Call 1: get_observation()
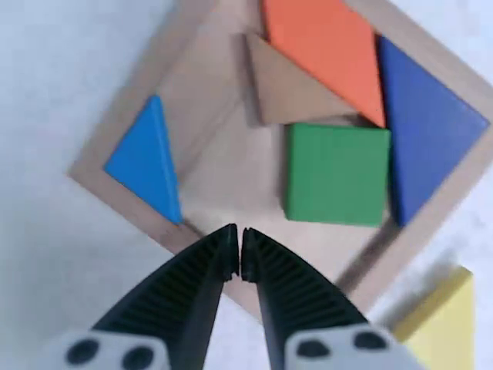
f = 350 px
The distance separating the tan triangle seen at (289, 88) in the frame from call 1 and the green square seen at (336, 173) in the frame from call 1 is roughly 3.5 cm.
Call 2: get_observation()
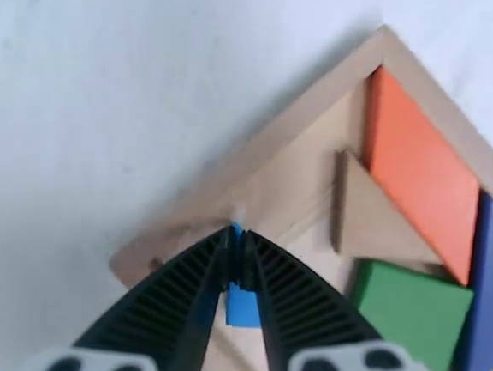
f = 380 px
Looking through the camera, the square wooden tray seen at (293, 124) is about 12.3 cm away.
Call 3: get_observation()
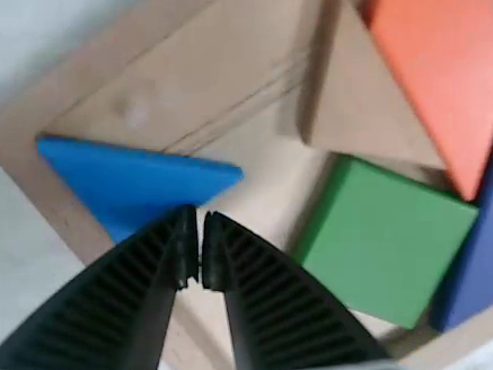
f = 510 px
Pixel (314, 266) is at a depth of 12.9 cm.
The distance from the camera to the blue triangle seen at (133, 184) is 12.3 cm.
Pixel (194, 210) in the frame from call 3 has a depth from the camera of 12.5 cm.
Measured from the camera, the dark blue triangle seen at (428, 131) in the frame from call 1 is 12.3 cm away.
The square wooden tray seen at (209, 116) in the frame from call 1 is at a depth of 13.2 cm.
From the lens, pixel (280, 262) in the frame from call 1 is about 10.4 cm away.
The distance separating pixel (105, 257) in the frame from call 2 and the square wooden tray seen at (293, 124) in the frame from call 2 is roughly 7.7 cm.
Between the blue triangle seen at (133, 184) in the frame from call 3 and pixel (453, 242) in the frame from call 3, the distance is 8.0 cm.
